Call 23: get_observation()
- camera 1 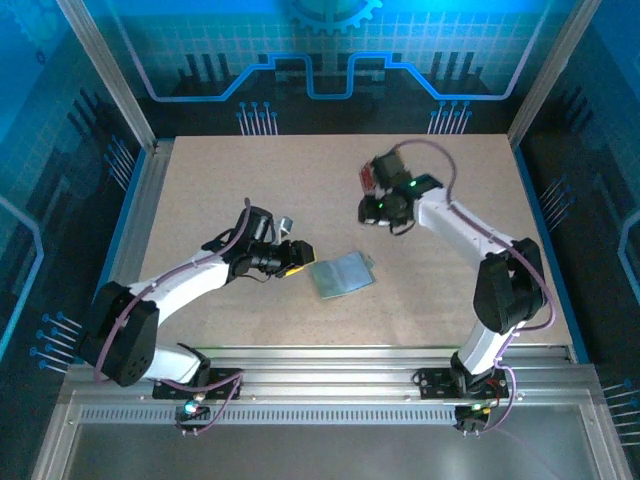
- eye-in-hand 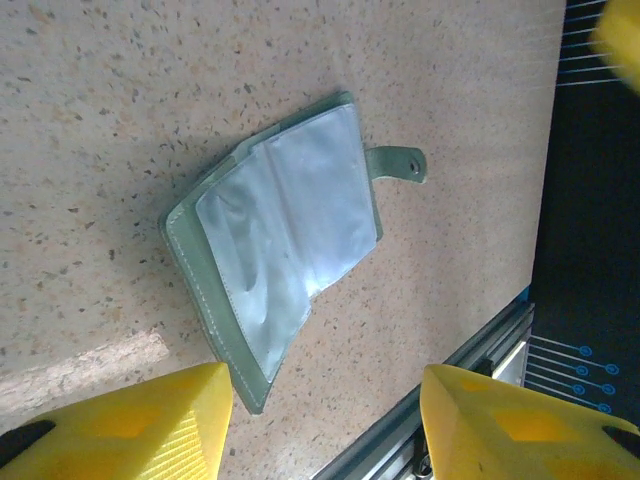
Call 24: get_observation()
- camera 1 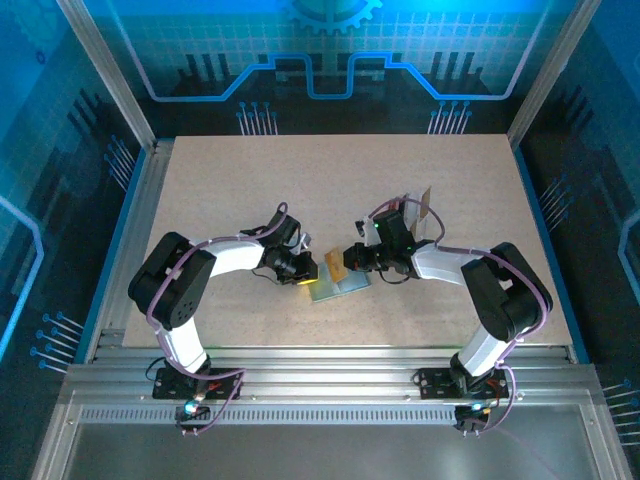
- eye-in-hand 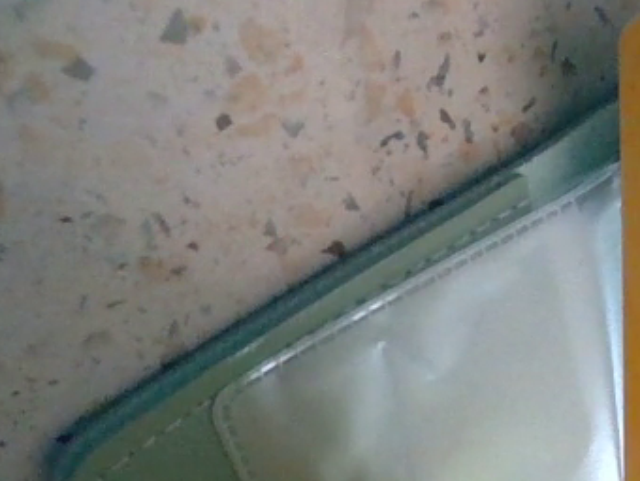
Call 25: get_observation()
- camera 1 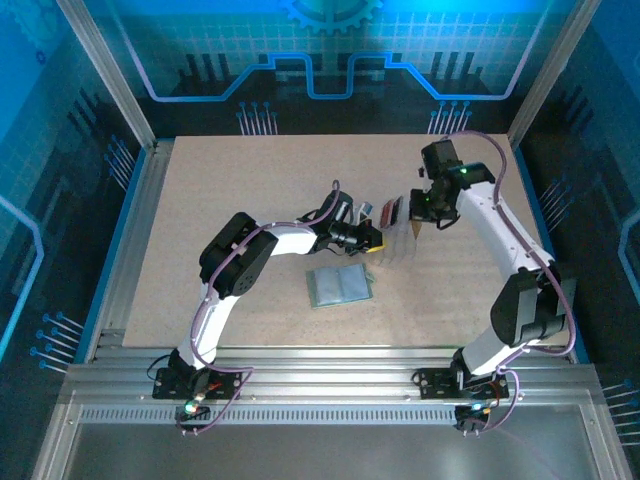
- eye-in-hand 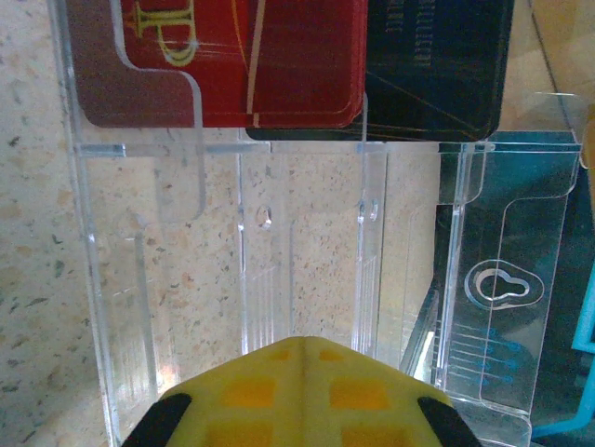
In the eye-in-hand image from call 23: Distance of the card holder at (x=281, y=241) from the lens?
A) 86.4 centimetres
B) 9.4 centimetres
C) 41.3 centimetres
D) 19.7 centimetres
D)
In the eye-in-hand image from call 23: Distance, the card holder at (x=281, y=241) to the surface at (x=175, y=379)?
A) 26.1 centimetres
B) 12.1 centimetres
B)
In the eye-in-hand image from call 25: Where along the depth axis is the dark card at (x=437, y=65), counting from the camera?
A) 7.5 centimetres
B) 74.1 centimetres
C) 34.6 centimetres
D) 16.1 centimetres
A)
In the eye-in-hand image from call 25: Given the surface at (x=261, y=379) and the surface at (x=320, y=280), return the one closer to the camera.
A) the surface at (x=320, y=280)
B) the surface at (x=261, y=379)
B)
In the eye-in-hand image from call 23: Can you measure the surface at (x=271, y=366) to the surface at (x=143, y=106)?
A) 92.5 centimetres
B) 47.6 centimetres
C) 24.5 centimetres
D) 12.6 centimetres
D)
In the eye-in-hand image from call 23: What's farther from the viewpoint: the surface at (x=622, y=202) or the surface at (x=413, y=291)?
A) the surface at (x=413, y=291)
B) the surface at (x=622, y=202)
B)
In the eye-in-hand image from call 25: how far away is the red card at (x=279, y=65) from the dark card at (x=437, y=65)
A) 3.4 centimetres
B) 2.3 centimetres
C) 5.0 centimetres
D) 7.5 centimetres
A)
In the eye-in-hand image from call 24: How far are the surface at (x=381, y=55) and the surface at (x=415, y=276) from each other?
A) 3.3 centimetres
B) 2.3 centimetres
B)
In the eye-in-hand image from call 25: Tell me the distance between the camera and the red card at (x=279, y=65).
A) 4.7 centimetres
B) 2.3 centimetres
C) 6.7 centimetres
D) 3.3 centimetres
C)
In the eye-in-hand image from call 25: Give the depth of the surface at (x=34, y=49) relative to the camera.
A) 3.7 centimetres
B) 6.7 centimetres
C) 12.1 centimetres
B)
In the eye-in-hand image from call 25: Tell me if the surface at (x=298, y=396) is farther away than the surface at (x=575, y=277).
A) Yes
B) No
B)
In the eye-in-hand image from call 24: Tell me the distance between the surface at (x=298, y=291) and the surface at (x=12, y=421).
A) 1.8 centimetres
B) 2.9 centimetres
B)
